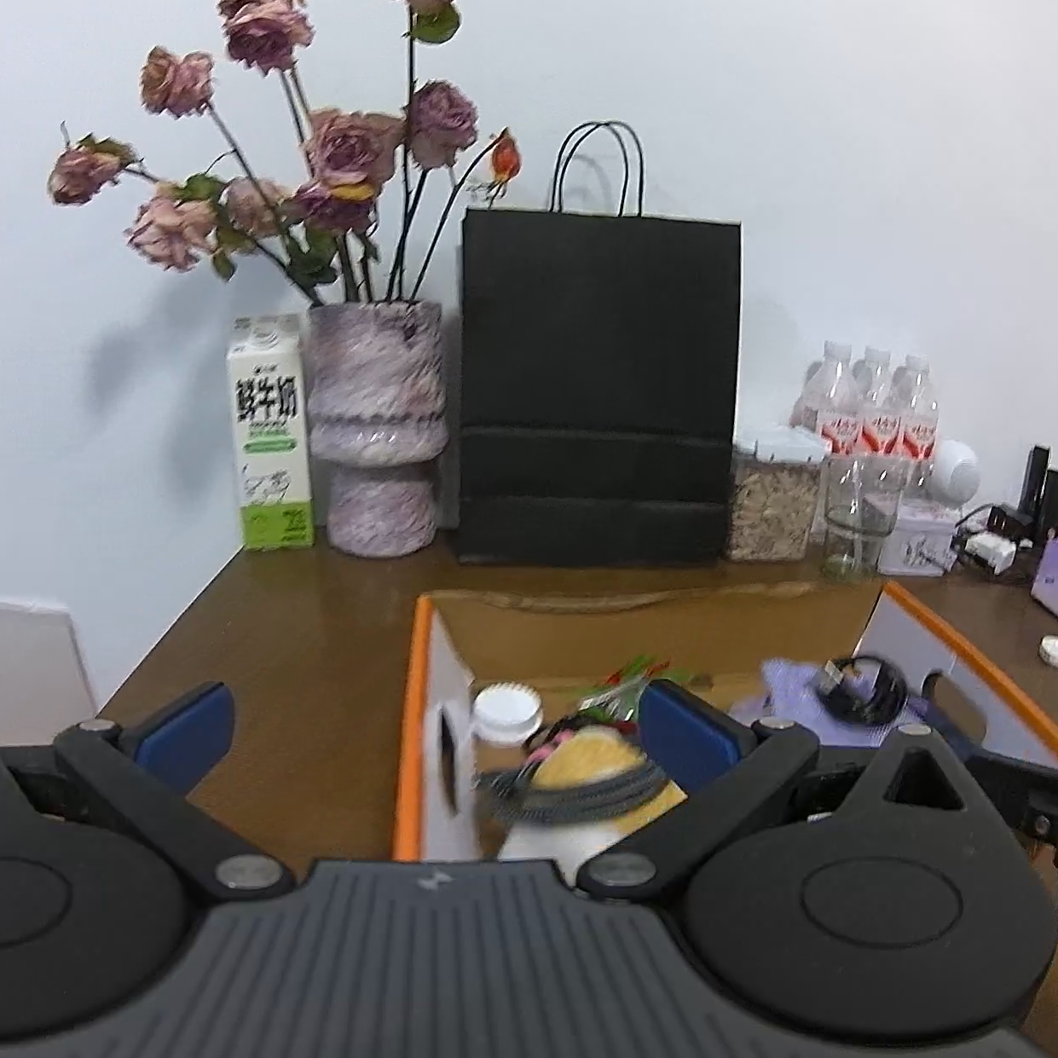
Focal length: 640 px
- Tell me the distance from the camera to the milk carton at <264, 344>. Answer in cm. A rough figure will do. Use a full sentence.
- Looking through the camera, the milk carton at <264, 344> is about 57 centimeters away.
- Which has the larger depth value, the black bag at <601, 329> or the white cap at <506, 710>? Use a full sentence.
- From the camera's viewpoint, the farther of the black bag at <601, 329> and the white cap at <506, 710> is the black bag.
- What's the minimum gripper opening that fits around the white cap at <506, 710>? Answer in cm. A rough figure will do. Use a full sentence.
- The physical width of the white cap at <506, 710> comes out to 4 centimeters.
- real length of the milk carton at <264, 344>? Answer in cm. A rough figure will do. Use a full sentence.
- A ruler laid along the milk carton at <264, 344> would read about 23 centimeters.
